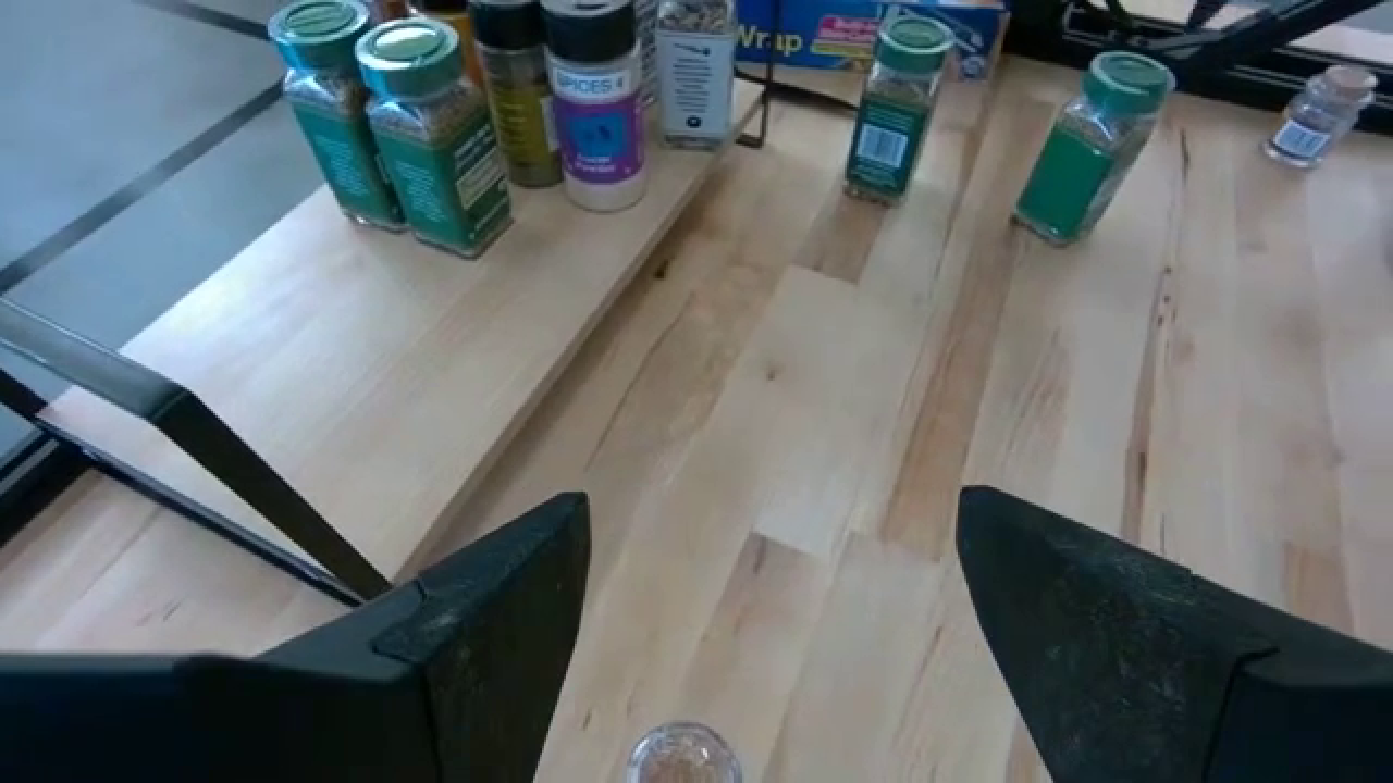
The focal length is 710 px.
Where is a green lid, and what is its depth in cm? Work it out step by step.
Pixel: (408, 51)
Edge pixels: (359, 66), (457, 48)
Apparent span = √((457 − 359)² + (66 − 48)²) = 100 px
Real span ≈ 4.2 cm
Depth = focal length × real span ÷ apparent span = 710 × 4.2 ÷ 100 = 29.8 cm
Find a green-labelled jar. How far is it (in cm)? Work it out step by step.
Pixel: (1104, 122)
Edge pixels: (1056, 125), (1129, 167)
Apparent span = √((1129 − 1056)² + (167 − 125)²) = 84 px
Real span ≈ 4.9 cm
Depth = focal length × real span ÷ apparent span = 710 × 4.9 ÷ 84 = 41.4 cm
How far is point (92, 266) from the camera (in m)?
1.594
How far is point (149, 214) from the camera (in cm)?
170.5
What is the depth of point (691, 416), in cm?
37.7
